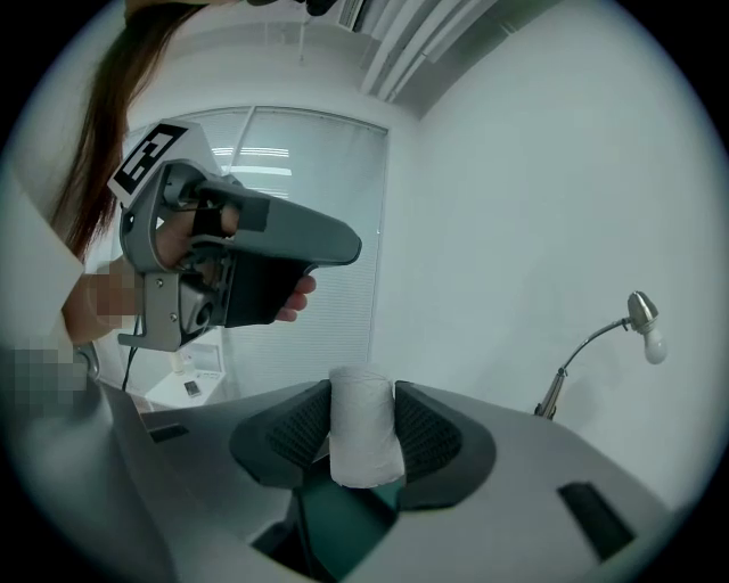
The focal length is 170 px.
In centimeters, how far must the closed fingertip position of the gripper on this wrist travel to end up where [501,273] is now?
80.6

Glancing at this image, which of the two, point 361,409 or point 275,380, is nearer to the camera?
point 361,409

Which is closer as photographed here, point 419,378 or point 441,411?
point 441,411

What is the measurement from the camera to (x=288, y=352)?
1.015m

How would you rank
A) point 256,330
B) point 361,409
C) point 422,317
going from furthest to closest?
point 422,317 → point 256,330 → point 361,409

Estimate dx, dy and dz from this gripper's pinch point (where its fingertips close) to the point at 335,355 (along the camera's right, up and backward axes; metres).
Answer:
(-0.191, -0.384, -1.022)

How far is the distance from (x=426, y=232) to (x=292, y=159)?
1033 mm

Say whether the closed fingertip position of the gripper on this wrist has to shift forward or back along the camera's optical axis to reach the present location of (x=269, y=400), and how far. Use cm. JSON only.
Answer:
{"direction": "back", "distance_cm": 3.9}

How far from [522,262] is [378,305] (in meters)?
0.862

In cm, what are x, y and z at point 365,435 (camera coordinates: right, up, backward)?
(0.1, -8.9, -8.8)

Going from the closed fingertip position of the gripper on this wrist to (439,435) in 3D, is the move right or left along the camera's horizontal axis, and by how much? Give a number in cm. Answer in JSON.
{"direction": "right", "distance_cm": 4.0}

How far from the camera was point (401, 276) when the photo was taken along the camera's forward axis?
1.202 m

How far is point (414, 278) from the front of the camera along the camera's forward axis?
120.9cm

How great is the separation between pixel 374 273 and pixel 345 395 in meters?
1.081

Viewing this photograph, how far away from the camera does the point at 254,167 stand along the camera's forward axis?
84.8 centimetres

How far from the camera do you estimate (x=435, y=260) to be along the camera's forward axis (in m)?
1.021

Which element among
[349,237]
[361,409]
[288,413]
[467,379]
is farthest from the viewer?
[467,379]

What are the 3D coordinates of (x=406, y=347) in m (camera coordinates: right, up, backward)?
(0.316, -0.418, -1.236)

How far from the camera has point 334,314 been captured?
110.0cm

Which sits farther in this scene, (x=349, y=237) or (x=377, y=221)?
(x=377, y=221)

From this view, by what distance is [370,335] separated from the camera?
3.933 feet

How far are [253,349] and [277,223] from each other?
1127 mm

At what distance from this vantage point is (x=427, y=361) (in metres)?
1.007

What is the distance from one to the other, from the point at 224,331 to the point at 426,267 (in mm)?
1351

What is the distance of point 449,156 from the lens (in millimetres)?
881

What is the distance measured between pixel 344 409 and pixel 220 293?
0.142 metres

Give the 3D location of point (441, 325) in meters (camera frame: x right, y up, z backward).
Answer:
(0.453, -0.192, -0.945)
